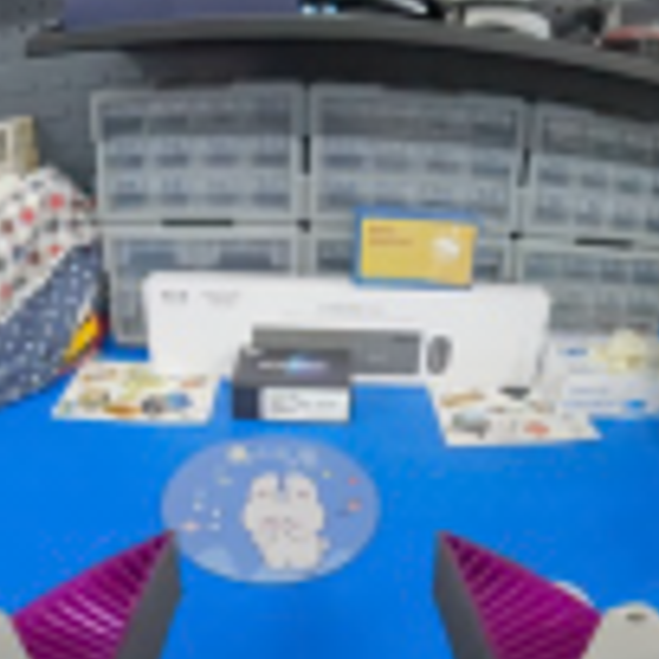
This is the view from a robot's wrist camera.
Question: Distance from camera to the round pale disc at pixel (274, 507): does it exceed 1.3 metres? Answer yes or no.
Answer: No

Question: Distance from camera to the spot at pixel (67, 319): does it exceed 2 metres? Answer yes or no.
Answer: No

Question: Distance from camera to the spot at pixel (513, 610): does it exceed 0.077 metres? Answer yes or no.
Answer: Yes

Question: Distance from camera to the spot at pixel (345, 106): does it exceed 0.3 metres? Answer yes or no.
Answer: Yes

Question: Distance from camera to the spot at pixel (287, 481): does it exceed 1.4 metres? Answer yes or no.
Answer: No

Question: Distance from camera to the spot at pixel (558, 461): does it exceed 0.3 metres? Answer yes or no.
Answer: Yes

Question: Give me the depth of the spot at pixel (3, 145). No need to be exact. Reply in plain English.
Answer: I'd say 0.81 metres.

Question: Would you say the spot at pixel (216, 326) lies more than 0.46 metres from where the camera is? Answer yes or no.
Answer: Yes

